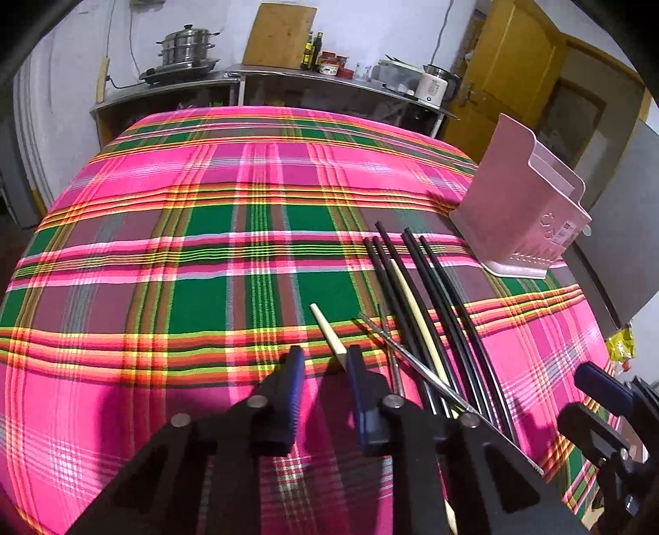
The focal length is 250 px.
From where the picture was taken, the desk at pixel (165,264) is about 5.7 in away.
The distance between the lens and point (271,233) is 7.1 in.
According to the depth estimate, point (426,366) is 5.2 in from the camera.
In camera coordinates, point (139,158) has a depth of 8.5 in.
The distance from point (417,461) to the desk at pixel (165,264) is 6.8 in.
